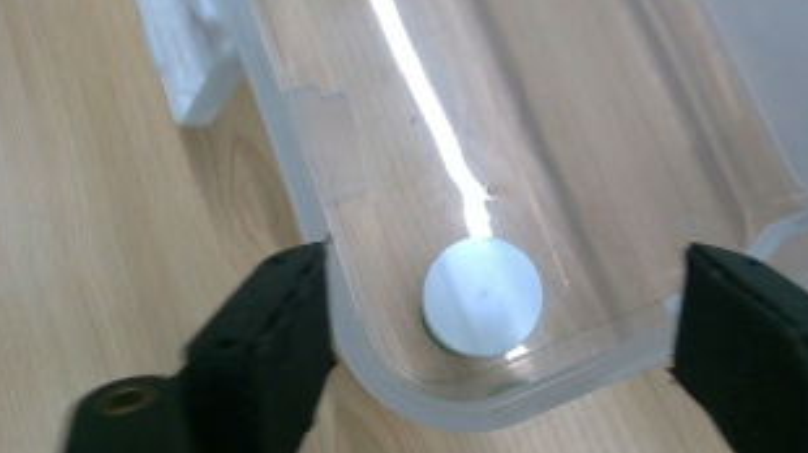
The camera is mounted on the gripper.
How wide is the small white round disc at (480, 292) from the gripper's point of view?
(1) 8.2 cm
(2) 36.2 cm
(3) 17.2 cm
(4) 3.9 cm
4
